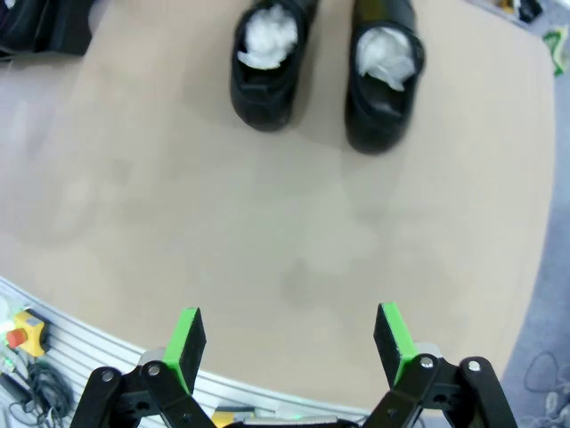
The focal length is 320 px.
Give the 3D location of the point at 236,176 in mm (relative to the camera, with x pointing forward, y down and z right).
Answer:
(375, -52, -57)

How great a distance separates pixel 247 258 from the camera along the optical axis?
376 millimetres

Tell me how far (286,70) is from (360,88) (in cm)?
7.4

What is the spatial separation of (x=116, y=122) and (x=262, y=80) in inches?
8.99

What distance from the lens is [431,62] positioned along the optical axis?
357mm

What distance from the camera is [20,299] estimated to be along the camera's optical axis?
53.0 centimetres

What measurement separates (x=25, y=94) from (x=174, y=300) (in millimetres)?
442

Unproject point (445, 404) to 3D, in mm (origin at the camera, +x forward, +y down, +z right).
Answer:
(84, 60, 52)

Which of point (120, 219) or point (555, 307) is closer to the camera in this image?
point (120, 219)

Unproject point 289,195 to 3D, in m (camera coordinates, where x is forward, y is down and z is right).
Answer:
(0.372, -0.028, 0.004)

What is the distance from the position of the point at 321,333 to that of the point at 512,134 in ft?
1.197

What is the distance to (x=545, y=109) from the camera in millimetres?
343

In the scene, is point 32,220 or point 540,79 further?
point 32,220

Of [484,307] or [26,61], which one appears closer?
[484,307]

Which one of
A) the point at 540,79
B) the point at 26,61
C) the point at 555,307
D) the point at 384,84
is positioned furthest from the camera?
the point at 555,307

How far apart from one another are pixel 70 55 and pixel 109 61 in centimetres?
9.4

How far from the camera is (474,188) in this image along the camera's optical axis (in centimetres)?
35.6

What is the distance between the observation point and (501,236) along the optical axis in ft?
1.162

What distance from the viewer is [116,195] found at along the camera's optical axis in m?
0.386

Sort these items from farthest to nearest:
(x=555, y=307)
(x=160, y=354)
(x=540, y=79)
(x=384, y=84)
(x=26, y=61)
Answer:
(x=555, y=307) → (x=26, y=61) → (x=540, y=79) → (x=384, y=84) → (x=160, y=354)

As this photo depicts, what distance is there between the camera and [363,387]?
36.9 centimetres

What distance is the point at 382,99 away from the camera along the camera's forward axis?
0.928 feet

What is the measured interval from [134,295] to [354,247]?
0.939ft
